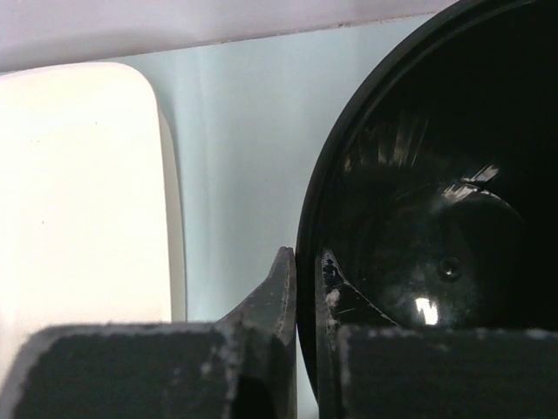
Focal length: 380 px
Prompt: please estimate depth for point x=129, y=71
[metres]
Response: 0.392 metres

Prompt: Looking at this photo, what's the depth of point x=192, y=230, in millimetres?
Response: 431 millimetres

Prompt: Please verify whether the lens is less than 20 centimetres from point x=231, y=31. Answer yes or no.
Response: no

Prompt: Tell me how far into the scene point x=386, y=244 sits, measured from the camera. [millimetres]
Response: 194 millimetres

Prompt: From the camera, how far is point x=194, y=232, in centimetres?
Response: 43.0 centimetres

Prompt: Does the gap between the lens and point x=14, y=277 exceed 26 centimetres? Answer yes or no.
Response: yes

